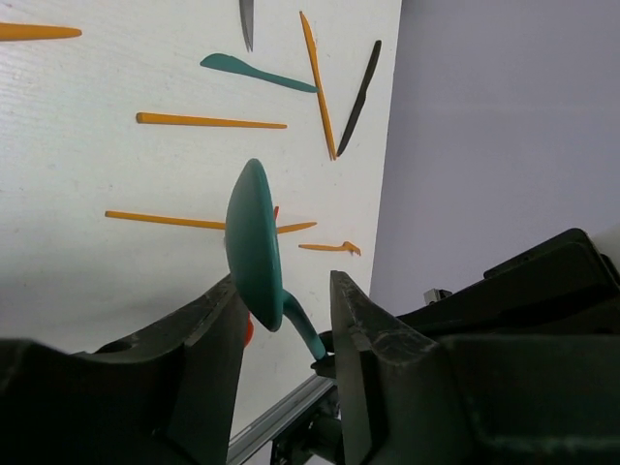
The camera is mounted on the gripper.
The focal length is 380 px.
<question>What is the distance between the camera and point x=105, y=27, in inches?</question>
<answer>About 9.8 inches.</answer>
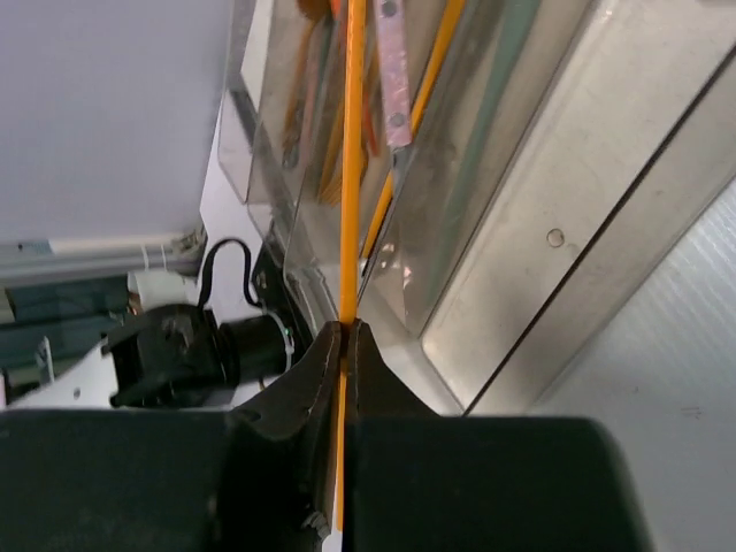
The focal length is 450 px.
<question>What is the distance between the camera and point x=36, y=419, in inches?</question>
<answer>About 1.3 inches.</answer>
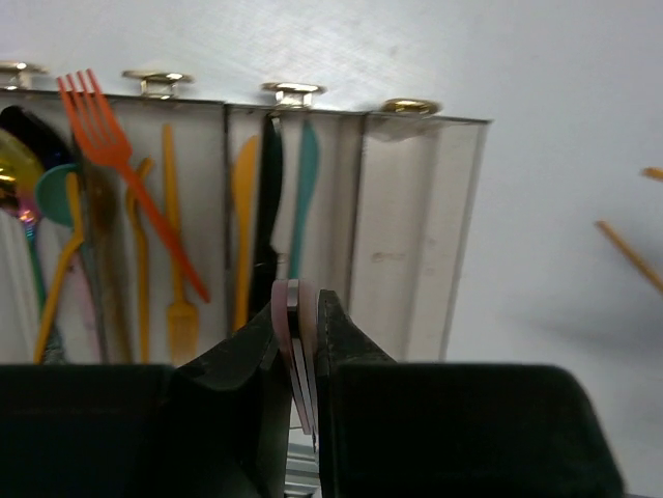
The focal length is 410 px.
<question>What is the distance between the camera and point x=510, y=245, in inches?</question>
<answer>About 14.0 inches.</answer>
